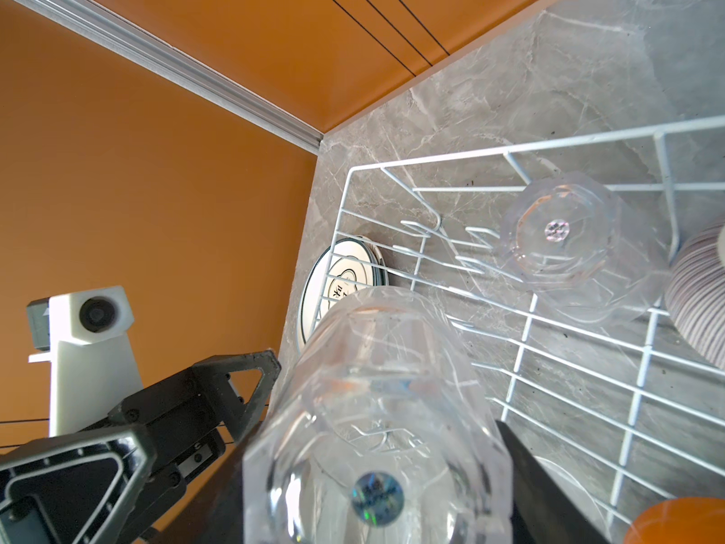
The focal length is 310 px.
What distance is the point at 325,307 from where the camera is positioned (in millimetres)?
506

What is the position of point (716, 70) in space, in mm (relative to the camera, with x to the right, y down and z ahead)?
(261, -139, 205)

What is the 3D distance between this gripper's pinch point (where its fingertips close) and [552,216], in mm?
157

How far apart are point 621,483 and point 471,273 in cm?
20.0

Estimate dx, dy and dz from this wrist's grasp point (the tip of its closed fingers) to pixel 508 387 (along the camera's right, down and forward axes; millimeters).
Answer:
(135, 55, 189)

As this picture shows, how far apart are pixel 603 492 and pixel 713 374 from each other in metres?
0.107

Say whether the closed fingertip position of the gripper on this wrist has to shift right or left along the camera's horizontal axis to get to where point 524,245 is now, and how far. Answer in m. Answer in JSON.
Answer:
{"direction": "right", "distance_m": 0.098}

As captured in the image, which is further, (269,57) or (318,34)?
(269,57)

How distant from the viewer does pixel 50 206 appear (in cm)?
53.1

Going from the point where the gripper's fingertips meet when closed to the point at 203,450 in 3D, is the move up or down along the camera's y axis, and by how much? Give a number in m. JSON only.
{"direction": "down", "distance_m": 0.071}

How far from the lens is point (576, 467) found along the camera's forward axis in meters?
0.233

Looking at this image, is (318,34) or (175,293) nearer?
(318,34)

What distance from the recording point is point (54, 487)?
0.466 feet

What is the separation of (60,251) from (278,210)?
15.15 inches

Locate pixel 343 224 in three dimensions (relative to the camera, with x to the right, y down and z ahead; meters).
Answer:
(-0.034, -0.085, 0.584)

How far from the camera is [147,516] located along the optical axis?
182 mm

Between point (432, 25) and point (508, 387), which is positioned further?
point (432, 25)

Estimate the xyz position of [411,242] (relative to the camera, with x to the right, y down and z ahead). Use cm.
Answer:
(7.0, -3.9, 42.6)

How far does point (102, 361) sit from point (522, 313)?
327 millimetres

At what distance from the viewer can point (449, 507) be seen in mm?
67

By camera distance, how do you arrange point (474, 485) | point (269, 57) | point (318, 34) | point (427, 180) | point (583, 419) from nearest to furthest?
1. point (474, 485)
2. point (583, 419)
3. point (427, 180)
4. point (318, 34)
5. point (269, 57)

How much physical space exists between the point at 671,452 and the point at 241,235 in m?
0.724

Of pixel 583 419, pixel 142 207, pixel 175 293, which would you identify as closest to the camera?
pixel 583 419

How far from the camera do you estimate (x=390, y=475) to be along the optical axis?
2.76 inches

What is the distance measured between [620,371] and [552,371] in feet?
0.157

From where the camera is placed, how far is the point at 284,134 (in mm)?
745

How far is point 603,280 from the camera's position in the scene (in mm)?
164
